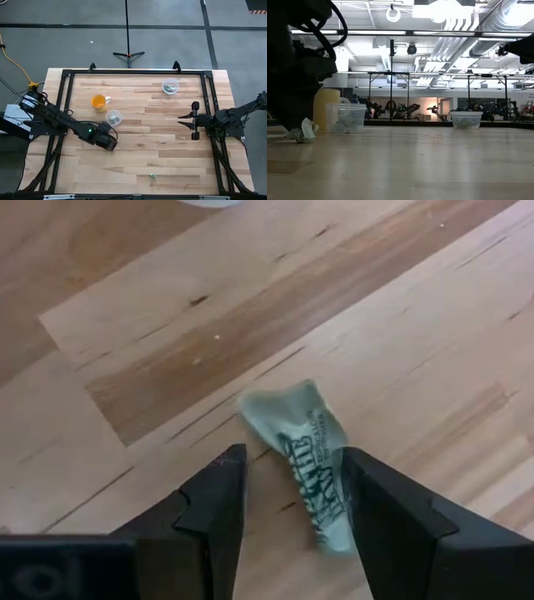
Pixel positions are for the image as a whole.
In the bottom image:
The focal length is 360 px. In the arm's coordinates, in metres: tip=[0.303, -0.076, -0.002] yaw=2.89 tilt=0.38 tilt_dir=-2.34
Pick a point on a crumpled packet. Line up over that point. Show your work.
Crumpled packet: pixel (308, 461)
Going straight down, the gripper lands at: (297, 464)
Error right in the image ~ 0.003 m
Error up in the image ~ 0.001 m
Image right, in the arm's axes = (cos(yaw), sin(yaw)) = (cos(2.89), sin(2.89)) = (-0.969, 0.249)
Image up, in the arm's axes = (-sin(yaw), cos(yaw)) = (-0.249, -0.969)
Move = error right * image right + error up * image up = 0.003 * (-0.969, 0.249) + 0.001 * (-0.249, -0.969) = (-0.003, 0.000) m
Goal = tip + move = (0.303, -0.076) + (-0.003, 0.000) = (0.300, -0.076) m
Length of the move = sqrt((-0.003)**2 + 0.000**2) = 0.003 m
Already lined up (within 0.02 m)? 0.003 < 0.02, so yes
